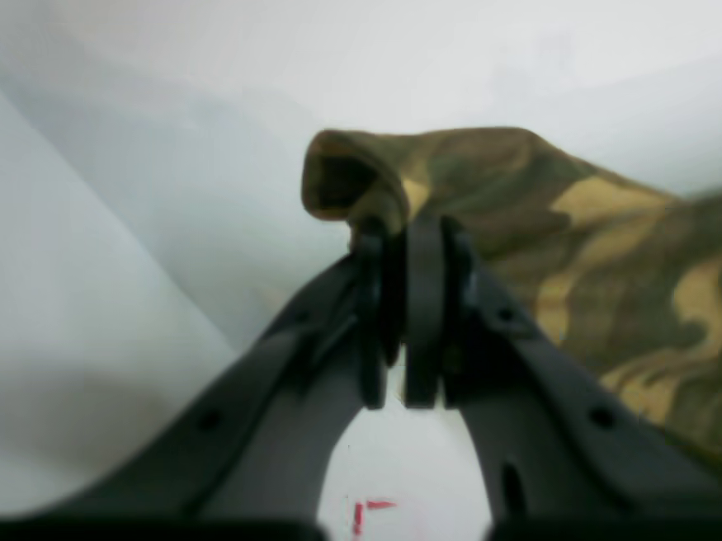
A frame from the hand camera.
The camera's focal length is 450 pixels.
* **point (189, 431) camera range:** 2.5 inches
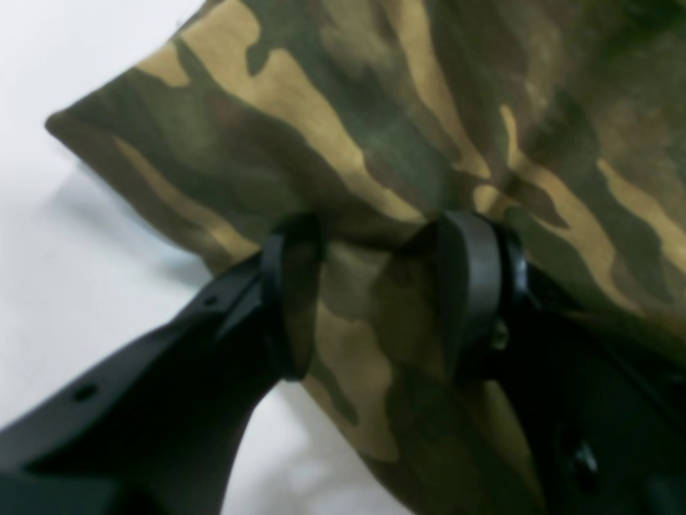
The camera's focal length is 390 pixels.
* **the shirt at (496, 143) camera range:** 4.6 inches
